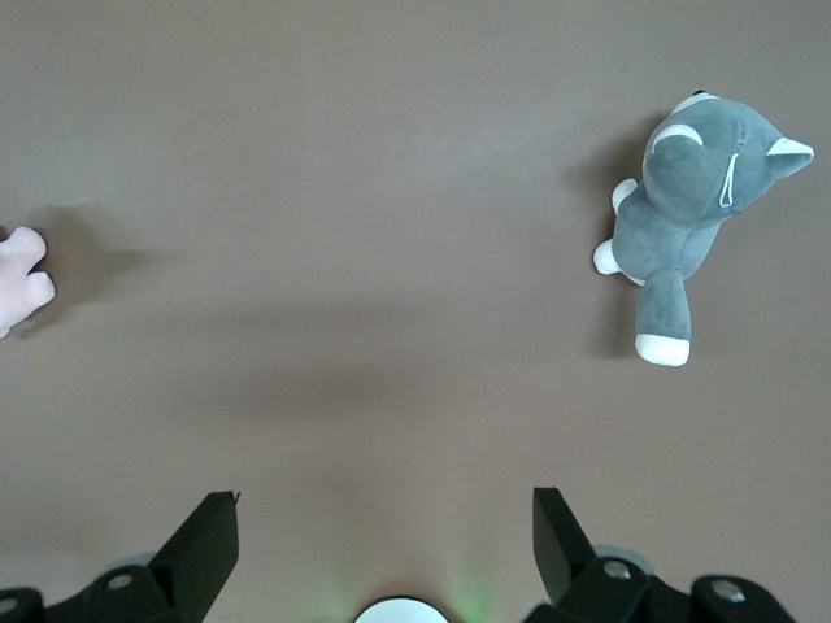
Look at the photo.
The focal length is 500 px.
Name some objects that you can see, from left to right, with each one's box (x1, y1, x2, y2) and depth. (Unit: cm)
- pink plush toy: [0, 227, 56, 337]; 58.5 cm
- gray plush toy: [593, 91, 814, 366]; 43.6 cm

